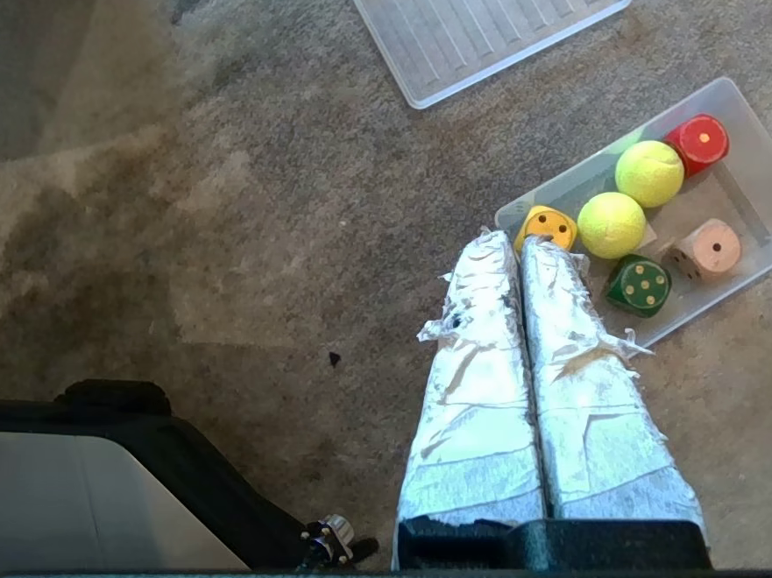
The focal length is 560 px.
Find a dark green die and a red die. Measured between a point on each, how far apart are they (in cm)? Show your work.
Dark green die: at (638, 288), depth: about 54.2 cm
Red die: at (700, 141), depth: about 55.6 cm
Offset in the image plane: about 16.0 cm
Depth offset = 55.6 - 54.2 = 1.4 cm
Distance = sqrt(offset in the image plane^2 + depth offset^2) = sqrt(16.0^2 + 1.4^2) = 16.1 cm
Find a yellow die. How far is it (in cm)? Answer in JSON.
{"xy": [560, 222], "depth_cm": 54.7}
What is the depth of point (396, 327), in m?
0.592
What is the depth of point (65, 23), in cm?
61.6
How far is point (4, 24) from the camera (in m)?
0.616
